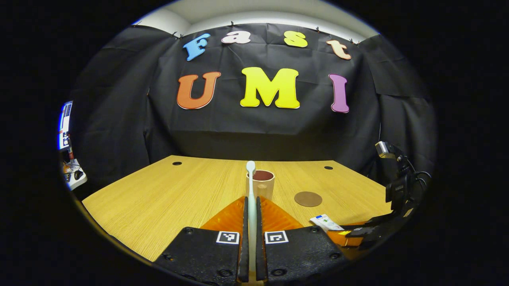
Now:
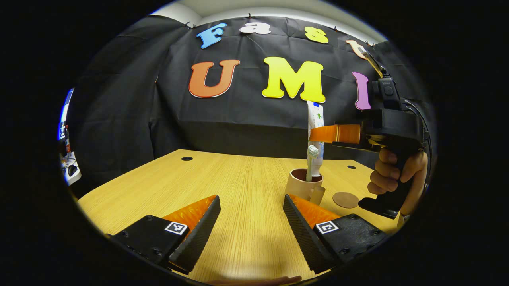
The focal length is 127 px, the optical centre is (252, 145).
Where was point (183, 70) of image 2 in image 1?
[172, 82]
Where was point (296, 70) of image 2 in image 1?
[271, 79]
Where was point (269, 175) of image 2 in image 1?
[243, 176]
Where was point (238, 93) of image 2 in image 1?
[219, 104]
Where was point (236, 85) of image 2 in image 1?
[217, 96]
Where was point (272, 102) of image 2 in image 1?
[249, 111]
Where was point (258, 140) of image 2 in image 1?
[238, 146]
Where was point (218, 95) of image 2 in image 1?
[202, 107]
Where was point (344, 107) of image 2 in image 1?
[319, 111]
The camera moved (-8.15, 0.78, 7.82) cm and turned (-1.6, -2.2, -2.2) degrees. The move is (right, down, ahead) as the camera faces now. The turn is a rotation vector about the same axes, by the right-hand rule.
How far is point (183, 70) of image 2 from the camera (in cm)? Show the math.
Match in image 1: (172, 82)
Lens distortion: too large to triangulate
Estimated depth ≈ 56.3 cm
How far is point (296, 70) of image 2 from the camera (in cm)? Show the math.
Match in image 1: (271, 79)
Lens distortion: too large to triangulate
Estimated depth ≈ 55.9 cm
